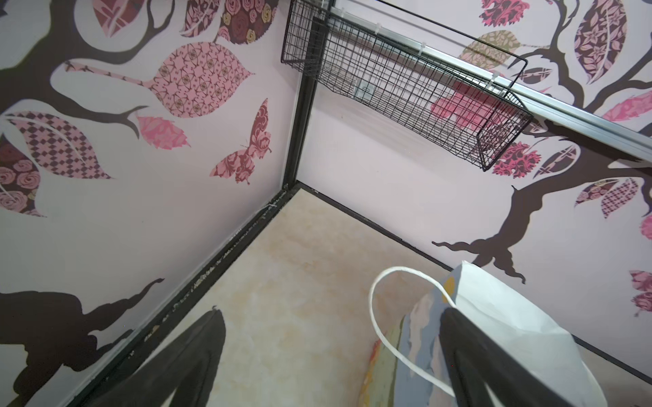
Q: What's farther from the viewpoint: pixel (488, 269) or pixel (169, 255)?
A: pixel (488, 269)
Q: Not the pixel distance, the real one: how far is pixel (72, 374) from pixel (545, 257)? Measure in mm.
A: 934
Q: From the camera's viewpoint, is pixel (84, 150) closer in than pixel (72, 374)? True or false?
A: true
Q: How far back from the lens is pixel (545, 257)? Measure in mm.
A: 570
Q: Estimate the camera's range to pixel (116, 154). Measure in mm.
A: 244
